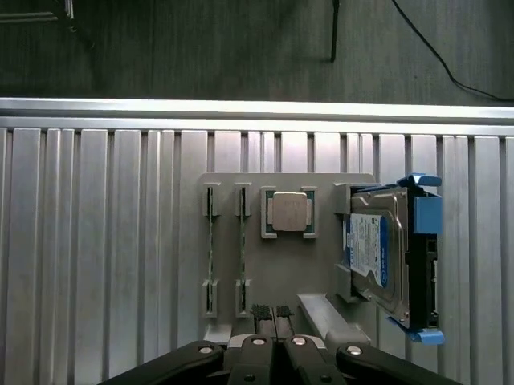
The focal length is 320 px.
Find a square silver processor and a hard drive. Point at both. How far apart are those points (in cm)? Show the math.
Square silver processor: at (290, 216), depth: about 35.5 cm
Hard drive: at (393, 224), depth: about 24.1 cm
Offset in the image plane: about 6.7 cm
Depth offset = 35.5 - 24.1 = 11.4 cm
Total distance = sqrt(offset in the image plane^2 + depth offset^2) = sqrt(6.7^2 + 11.4^2) = 13.2 cm
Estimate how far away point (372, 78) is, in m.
1.256
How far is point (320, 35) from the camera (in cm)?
125.7
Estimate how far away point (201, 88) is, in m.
1.217
